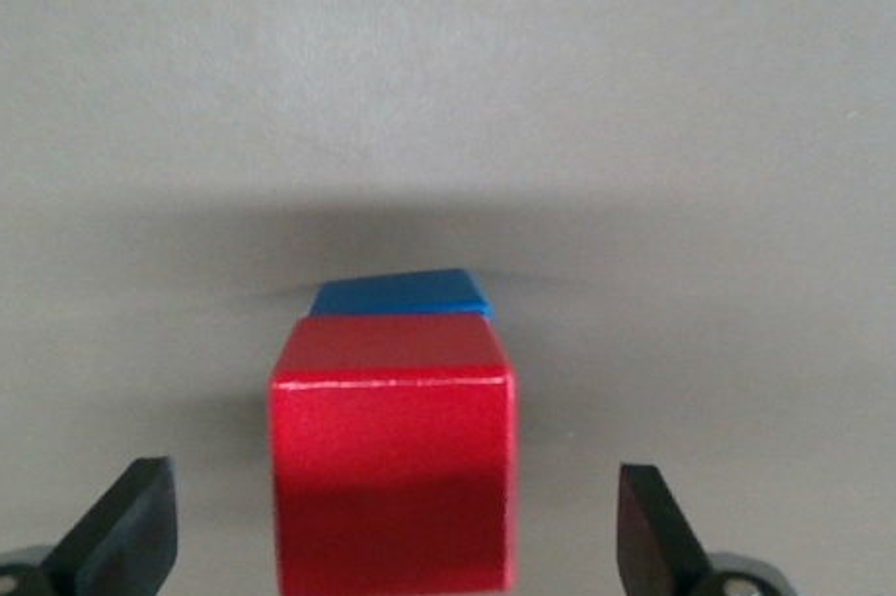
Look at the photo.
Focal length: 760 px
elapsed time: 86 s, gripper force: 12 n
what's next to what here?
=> the red block is right next to a blue block, partly hiding it.
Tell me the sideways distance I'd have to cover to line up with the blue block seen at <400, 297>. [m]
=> left by 0.004
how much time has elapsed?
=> 86 seconds have elapsed.
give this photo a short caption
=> gripper over colored blocks
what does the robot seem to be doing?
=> it seems to be lining up its open gripper to grab or place a block.
